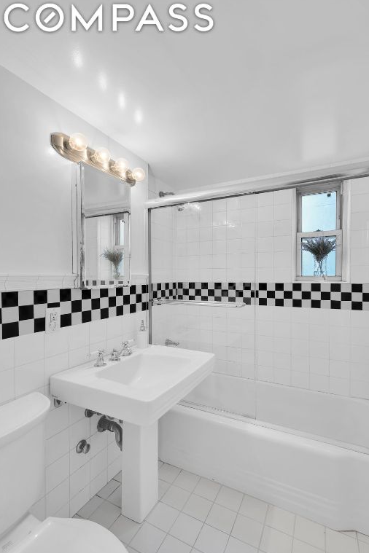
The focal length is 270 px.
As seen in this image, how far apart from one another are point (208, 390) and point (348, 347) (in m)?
1.16

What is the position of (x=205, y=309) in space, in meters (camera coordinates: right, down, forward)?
(0.17, 0.27, 2.23)

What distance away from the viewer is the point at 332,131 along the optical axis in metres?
1.74

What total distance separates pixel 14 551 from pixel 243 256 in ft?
6.58

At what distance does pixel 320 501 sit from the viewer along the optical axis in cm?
143

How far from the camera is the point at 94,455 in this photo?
163 cm

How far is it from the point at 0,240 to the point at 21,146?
0.44 metres

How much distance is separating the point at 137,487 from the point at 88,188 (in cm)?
164

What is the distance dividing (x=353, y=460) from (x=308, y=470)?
23cm

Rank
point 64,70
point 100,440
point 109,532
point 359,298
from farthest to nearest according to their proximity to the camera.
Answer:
point 359,298 → point 100,440 → point 64,70 → point 109,532

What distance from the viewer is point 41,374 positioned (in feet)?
4.32

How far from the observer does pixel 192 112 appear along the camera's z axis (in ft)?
4.99

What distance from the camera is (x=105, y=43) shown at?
3.48 feet

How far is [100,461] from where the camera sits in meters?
1.67

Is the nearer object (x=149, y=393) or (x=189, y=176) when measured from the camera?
(x=149, y=393)

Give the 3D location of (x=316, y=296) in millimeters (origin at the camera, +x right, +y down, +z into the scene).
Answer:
(1089, 164, 2262)

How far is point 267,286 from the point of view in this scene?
239cm

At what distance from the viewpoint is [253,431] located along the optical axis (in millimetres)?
1604

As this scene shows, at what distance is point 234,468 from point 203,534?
0.37 metres

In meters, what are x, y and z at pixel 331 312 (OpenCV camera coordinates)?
(1.19, 0.30, 2.21)

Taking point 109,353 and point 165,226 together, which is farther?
point 165,226

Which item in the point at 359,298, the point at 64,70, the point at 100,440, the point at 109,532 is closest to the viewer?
the point at 109,532
